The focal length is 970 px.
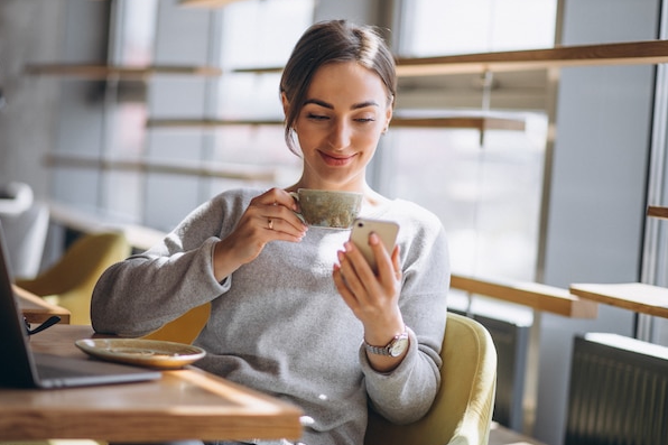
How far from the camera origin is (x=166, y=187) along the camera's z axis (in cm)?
616

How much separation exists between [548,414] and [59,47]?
18.1ft

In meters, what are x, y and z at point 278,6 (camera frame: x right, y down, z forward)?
(-0.28, -1.10, 4.92)

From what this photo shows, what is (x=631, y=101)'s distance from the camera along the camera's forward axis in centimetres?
295

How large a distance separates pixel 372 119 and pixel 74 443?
1060 millimetres

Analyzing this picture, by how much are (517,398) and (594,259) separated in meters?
0.51

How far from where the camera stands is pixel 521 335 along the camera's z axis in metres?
2.98

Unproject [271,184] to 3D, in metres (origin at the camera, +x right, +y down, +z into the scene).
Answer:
(-0.28, -0.17, 4.38)

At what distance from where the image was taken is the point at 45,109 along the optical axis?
7.46 m

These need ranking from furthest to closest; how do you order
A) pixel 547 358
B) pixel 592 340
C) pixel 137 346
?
pixel 547 358 > pixel 592 340 > pixel 137 346

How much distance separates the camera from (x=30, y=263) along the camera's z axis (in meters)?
6.09

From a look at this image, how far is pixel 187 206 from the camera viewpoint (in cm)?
588

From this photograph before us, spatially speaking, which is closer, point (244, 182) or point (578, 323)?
point (578, 323)

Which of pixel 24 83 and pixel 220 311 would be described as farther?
pixel 24 83

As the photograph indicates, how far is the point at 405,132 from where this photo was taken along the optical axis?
4.17 meters

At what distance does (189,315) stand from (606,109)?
1483mm

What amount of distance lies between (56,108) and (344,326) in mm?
6107

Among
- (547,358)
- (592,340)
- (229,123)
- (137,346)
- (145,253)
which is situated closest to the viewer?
(137,346)

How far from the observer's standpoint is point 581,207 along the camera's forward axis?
3124mm

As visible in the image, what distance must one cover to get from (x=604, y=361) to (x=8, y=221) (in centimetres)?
447

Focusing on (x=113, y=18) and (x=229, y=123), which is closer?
(x=229, y=123)

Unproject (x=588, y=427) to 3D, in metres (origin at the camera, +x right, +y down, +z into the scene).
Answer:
(0.71, 0.57, 2.68)

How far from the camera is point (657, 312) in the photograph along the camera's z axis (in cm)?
211
